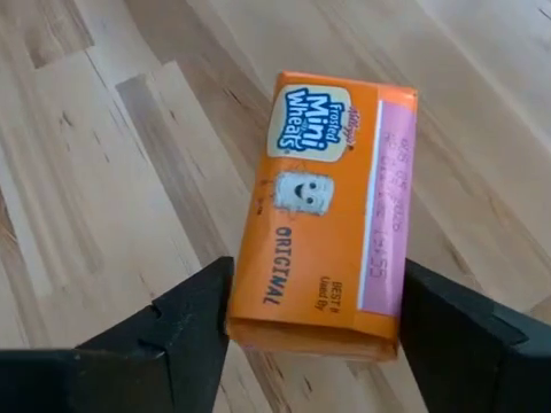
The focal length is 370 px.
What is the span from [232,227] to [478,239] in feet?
0.468

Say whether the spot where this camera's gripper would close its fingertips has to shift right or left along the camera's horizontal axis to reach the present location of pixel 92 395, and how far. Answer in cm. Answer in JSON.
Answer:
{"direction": "left", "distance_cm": 3.2}

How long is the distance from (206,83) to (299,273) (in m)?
0.203

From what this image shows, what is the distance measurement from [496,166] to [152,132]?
21.8 cm

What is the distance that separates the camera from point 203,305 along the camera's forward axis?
0.076 meters

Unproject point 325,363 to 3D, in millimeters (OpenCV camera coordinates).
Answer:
(26, 81, 193)

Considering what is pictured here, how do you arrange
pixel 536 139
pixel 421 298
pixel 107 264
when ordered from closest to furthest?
pixel 421 298, pixel 107 264, pixel 536 139

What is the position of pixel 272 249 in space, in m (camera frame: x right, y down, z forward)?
(-0.001, 0.010, 0.085)

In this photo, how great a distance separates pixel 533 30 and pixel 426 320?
0.929 feet

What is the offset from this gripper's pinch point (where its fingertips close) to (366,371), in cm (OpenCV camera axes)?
(3.5, 6.7, 8.2)

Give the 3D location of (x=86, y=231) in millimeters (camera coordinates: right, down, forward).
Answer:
(-111, 14, 218)

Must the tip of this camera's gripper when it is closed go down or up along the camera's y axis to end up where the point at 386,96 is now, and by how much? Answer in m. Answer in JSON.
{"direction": "up", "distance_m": 0.048}

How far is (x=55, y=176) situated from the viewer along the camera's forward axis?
0.231 meters

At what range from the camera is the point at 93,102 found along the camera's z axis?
248 millimetres

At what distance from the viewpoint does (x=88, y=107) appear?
247 mm

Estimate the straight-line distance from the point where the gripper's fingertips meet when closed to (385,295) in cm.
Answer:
3.0

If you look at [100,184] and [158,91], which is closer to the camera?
[100,184]

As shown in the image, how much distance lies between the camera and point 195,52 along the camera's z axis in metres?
0.261

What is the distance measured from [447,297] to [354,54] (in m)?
0.223

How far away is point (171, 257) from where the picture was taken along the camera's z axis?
0.213 m

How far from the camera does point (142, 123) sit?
0.243 meters

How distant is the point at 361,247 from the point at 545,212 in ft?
0.639

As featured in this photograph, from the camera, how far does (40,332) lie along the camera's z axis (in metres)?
0.200

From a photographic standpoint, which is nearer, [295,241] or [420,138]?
[295,241]

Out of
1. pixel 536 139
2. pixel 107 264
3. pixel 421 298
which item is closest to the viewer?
pixel 421 298

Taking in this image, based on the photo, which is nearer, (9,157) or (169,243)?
(169,243)

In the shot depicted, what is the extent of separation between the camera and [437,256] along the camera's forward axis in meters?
0.210
